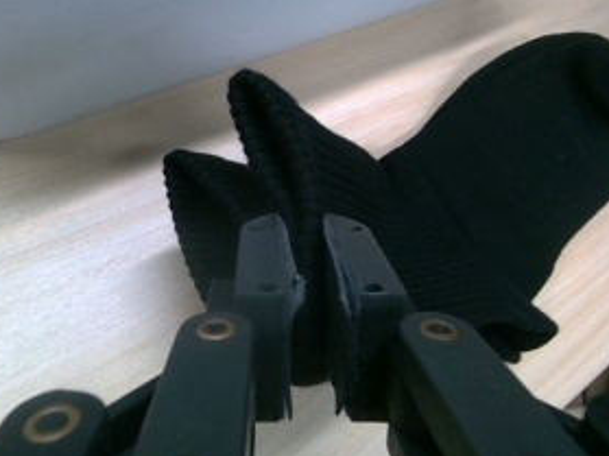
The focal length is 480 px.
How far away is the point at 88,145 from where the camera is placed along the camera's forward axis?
171mm

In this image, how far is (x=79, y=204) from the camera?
0.162m

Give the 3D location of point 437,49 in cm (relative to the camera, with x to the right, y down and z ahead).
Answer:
(6.8, -9.2, 25.1)

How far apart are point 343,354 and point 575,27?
0.298m

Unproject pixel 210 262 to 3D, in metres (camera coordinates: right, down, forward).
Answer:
(-0.029, 0.011, 0.143)

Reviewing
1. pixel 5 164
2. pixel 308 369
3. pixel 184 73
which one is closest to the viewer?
pixel 308 369

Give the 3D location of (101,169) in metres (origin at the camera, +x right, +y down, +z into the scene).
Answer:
(-0.076, -0.022, 0.169)

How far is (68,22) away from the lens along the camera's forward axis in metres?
0.120

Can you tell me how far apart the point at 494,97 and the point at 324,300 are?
17.9 cm

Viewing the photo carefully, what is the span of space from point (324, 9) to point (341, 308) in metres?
0.154

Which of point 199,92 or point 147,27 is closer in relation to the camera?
point 147,27

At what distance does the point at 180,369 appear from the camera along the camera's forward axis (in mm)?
61

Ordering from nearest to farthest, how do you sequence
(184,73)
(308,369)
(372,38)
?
(308,369) → (184,73) → (372,38)

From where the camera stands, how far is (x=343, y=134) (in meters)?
0.212

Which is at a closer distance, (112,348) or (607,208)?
(112,348)

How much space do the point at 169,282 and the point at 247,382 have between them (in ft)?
0.367

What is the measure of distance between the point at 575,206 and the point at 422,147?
0.256ft

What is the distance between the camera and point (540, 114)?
0.238 m

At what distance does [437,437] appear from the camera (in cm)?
6.0

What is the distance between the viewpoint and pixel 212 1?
0.482ft

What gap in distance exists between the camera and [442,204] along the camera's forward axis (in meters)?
0.205

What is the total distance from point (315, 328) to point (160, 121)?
12.4 cm
